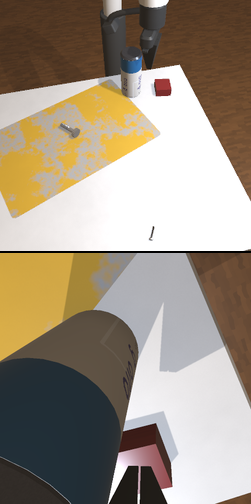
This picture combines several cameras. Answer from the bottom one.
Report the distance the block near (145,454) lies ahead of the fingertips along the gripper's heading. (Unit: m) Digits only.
0.043

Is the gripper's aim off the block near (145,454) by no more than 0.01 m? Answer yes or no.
no

